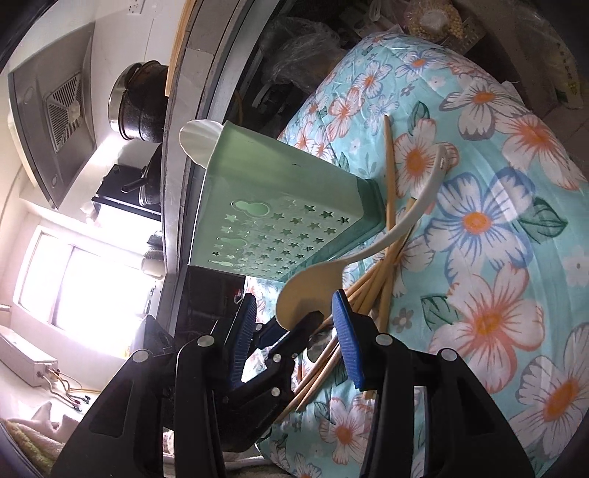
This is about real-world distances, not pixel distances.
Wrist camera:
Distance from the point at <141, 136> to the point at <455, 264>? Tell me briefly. The distance is about 79.9 cm.
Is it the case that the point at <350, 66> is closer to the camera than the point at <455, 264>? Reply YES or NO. NO
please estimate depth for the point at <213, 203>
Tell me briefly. 15.1 cm or so.
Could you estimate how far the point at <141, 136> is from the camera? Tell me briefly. Roughly 54.1 cm.
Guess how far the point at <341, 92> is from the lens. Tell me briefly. 25.5 cm or so.
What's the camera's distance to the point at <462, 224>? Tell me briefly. Depth: 10.3 cm.
